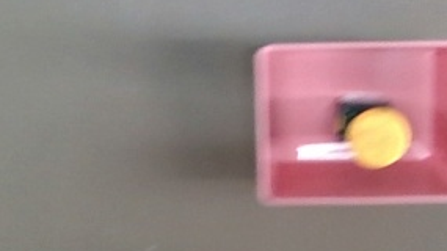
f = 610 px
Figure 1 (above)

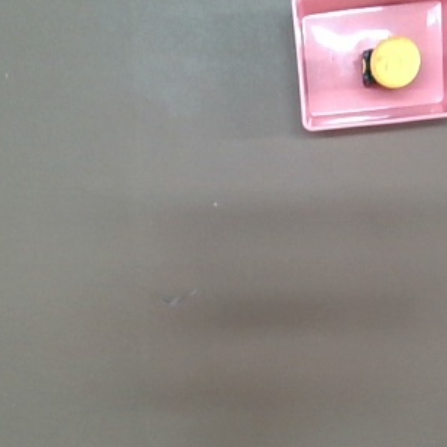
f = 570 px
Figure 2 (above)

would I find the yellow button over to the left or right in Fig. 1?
right
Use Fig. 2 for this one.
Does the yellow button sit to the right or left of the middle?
right
